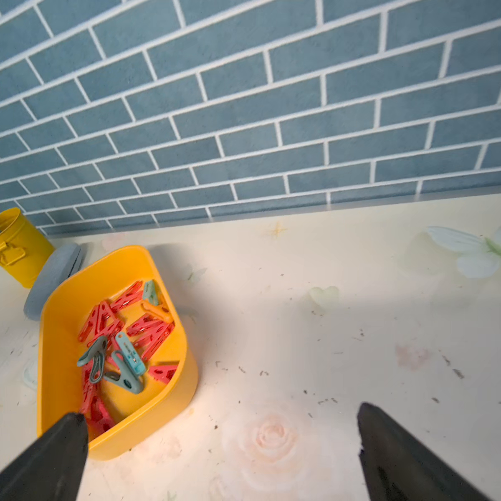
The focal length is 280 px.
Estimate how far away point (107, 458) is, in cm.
28.2
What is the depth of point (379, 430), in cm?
8.1
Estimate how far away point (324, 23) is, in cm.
31.3
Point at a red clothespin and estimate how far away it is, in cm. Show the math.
Position in the image: (131, 296)
Edge pixels: (113, 310), (142, 287)
Span in pixels = √((142 - 113)² + (310 - 287)²) = 37 px
Physical span ≈ 5.4 cm
Distance from the camera = focal length × physical span / span in pixels = 280 × 5.4 / 37 = 40.9 cm
